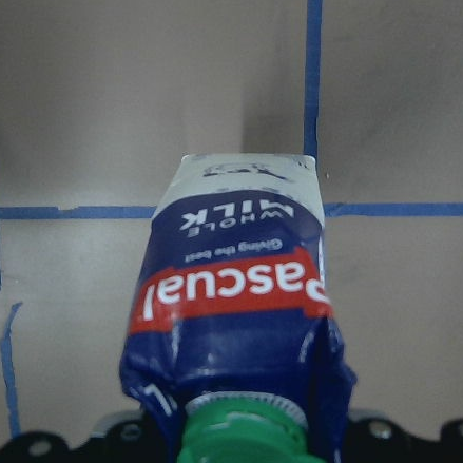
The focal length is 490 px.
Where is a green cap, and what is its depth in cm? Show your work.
Pixel: (230, 430)
Edge pixels: (185, 430), (302, 430)
Apparent size = 302 − 185 = 117 px
True size ≈ 2.7 cm
Depth = focal length × true size / apparent size = 490 × 2.7 / 117 = 11.3 cm
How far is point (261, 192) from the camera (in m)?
0.172
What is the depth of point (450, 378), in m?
0.391
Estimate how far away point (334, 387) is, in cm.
11.5
